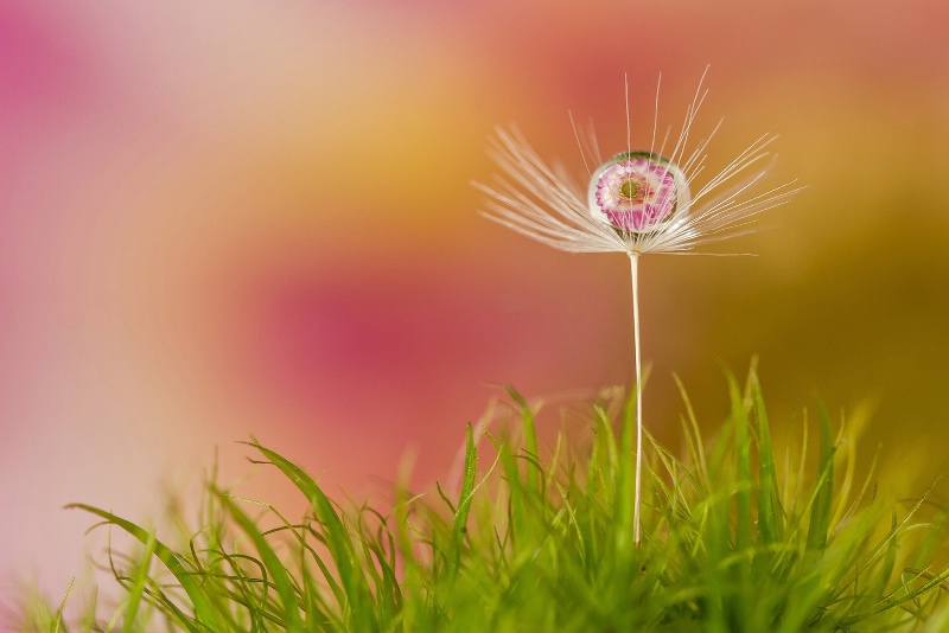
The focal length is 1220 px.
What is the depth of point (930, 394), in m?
0.067
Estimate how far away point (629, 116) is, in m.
0.067
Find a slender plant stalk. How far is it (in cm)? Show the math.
Location: (637, 400)
Edge pixels: (635, 253), (637, 547)
Size in the image = sqrt((637 - 635)**2 + (547 - 253)**2) = 294 px
Real size ~ 1.1 cm
Depth = focal length * real size / size in the image = 1220 * 1.1 / 294 = 4.6 cm
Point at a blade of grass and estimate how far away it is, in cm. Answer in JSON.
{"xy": [822, 485], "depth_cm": 4.7}
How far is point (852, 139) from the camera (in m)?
0.066
